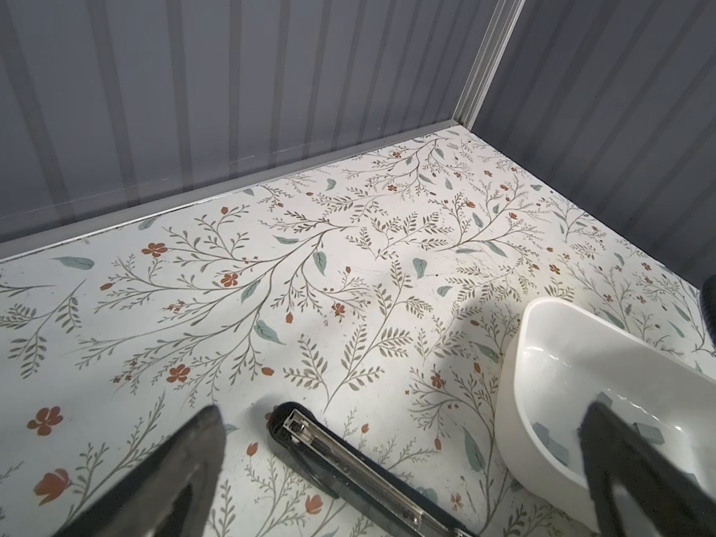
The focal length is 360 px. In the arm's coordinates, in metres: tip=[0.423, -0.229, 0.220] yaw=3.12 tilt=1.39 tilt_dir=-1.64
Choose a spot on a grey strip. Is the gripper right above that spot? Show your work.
Grey strip: at (23, 80)
Going straight down, the gripper lands: below the image
Offset right in the image ≈ -0.280 m
Offset up in the image ≈ 0.243 m
Image right, in the arm's axes = (cos(yaw), sin(yaw)) = (cos(3.12), sin(3.12)) = (-1.000, 0.022)
Image up, in the arm's axes = (-sin(yaw), cos(yaw)) = (-0.022, -1.000)
Move = offset right · image right + offset up · image up = -0.280 · (-1.000, 0.022) + 0.243 · (-0.022, -1.000) = (0.275, -0.249) m
Goal = tip + move = (0.423, -0.229) + (0.275, -0.249) = (0.698, -0.478) m
Distance to move = √(0.275² + (-0.249)²) = 0.371 m
Lined up (within 0.02 m)? 0.371 ≥ 0.02, so no
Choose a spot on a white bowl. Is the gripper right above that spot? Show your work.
White bowl: at (574, 359)
Going straight down, the gripper lands: below the image
Offset right in the image ≈ 0.247 m
Offset up in the image ≈ 0.173 m
Image right, in the arm's axes = (cos(yaw), sin(yaw)) = (cos(3.12), sin(3.12)) = (-1.000, 0.022)
Image up, in the arm's axes = (-sin(yaw), cos(yaw)) = (-0.022, -1.000)
Move = offset right · image right + offset up · image up = 0.247 · (-1.000, 0.022) + 0.173 · (-0.022, -1.000) = (-0.251, -0.168) m
Goal = tip + move = (0.423, -0.229) + (-0.251, -0.168) = (0.172, -0.397) m
Distance to move = √((-0.251)² + (-0.168)²) = 0.302 m
Lined up (within 0.02 m)? 0.302 ≥ 0.02, so no
